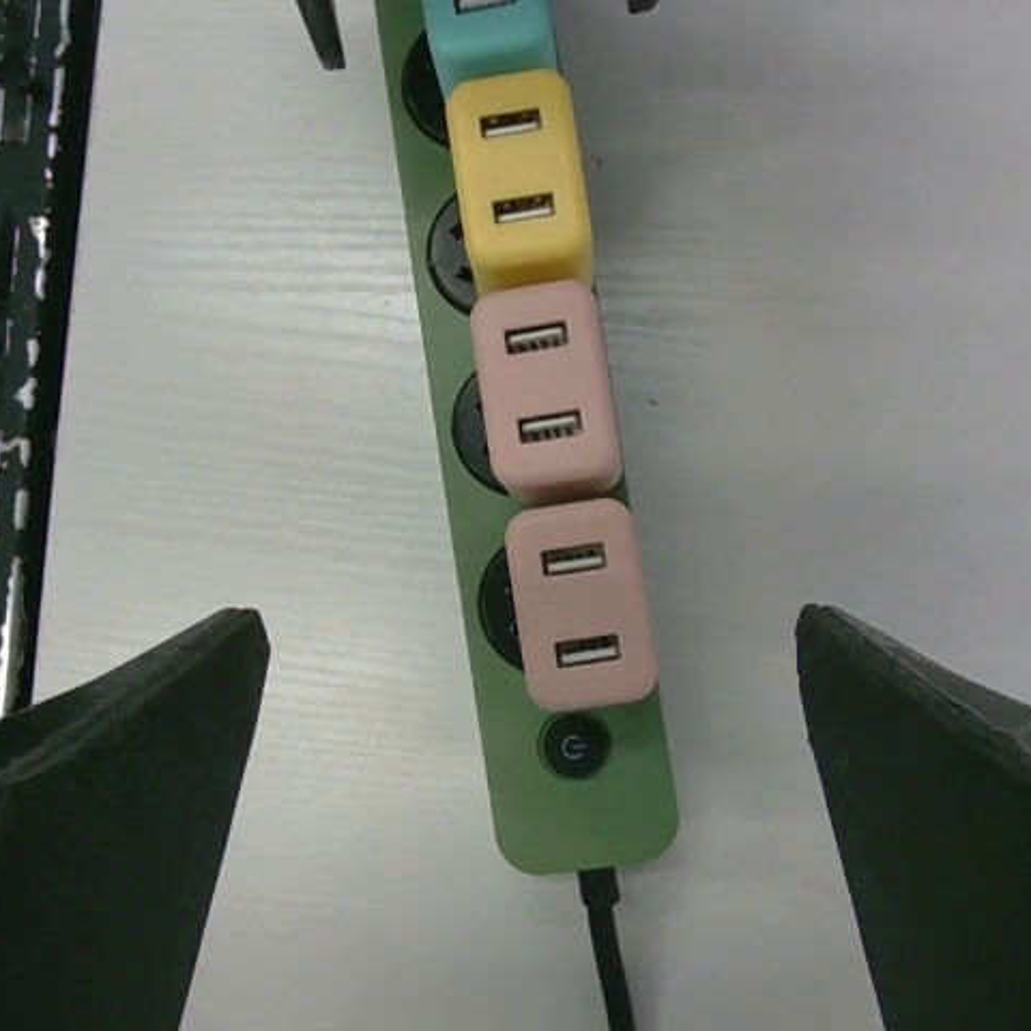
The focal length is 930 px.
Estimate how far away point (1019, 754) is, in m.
0.09
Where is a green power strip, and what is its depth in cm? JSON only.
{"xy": [593, 821], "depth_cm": 22.4}
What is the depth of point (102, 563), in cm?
26.7
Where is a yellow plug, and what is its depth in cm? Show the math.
Pixel: (516, 160)
Endpoints: (505, 77), (535, 285)
Size in pixels = sqrt((535 - 505)**2 + (285 - 77)**2) = 210 px
Actual size ~ 4.2 cm
Distance = focal length * actual size / size in pixels = 930 * 4.2 / 210 = 18.6 cm
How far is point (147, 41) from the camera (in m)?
0.27
